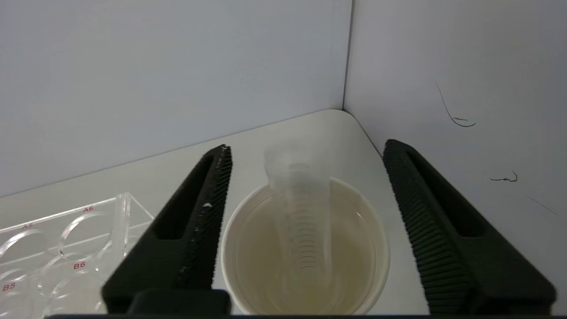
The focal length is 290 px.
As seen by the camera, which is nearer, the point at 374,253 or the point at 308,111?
the point at 374,253

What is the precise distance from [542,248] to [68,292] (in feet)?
0.83

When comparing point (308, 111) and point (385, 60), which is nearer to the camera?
point (385, 60)

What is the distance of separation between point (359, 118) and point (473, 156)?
0.470 ft

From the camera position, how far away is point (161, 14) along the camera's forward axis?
20.0 cm

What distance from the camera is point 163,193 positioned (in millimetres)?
268

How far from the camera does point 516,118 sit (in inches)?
4.94

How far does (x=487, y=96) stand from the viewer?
13.7 centimetres

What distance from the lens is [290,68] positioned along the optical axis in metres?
0.26

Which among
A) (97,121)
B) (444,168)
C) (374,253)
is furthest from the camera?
(97,121)

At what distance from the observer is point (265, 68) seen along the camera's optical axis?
0.843 feet

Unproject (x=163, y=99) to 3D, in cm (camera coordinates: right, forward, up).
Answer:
(-10.7, 25.1, 5.6)

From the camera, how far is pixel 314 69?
0.894ft

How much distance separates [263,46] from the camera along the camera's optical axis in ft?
0.79

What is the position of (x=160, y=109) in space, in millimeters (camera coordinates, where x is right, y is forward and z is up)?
(-112, 258, 48)

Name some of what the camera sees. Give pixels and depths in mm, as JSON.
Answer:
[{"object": "empty tube", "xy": [301, 208], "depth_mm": 158}]

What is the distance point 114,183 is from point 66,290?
0.417 feet

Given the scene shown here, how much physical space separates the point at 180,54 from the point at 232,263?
0.559ft
